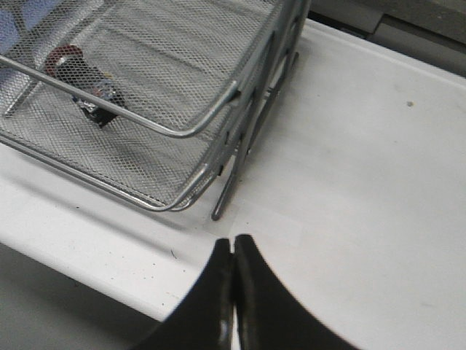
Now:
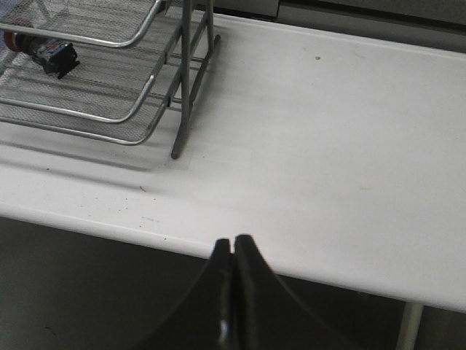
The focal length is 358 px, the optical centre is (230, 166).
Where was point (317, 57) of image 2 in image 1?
[410, 103]
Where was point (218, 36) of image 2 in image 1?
[297, 53]
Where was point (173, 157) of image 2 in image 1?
[214, 218]
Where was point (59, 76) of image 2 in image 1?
[101, 125]
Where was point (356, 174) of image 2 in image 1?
[421, 285]
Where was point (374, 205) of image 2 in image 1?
[433, 334]
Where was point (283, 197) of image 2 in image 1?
[328, 299]
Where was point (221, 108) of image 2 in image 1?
[280, 157]
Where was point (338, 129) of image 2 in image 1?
[414, 215]
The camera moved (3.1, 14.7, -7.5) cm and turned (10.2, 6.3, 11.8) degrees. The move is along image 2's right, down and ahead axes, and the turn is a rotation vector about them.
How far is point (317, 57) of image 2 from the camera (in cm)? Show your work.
Same point in image 1: (410, 103)
Lens distortion: small
Corrected for the turn = (410, 103) rotated by (-10.2, -6.3, -11.8) degrees = (351, 139)
Parallax in y = 139 - 57 = 82 px
Pixels from centre = 139 - 166 = -27 px
Depth = (focal length * move down - pixels from centre * move ahead) / parallax = (358 * 14.7 - (-27) * (-7.5)) / 82 = (5262.6 - 202.5) / 82 = 5060.1 / 82 = 61.7 cm
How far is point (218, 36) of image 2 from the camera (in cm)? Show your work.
Same point in image 1: (297, 53)
Lens distortion: small
Corrected for the turn = (297, 53) rotated by (-10.2, -6.3, -11.8) degrees = (238, 114)
Parallax in y = 114 - 36 = 78 px
Pixels from centre = 114 - 166 = -52 px
Depth = (focal length * move down - pixels from centre * move ahead) / parallax = (358 * 14.7 - (-52) * (-7.5)) / 78 = (5262.6 - 390) / 78 = 4872.6 / 78 = 62.5 cm
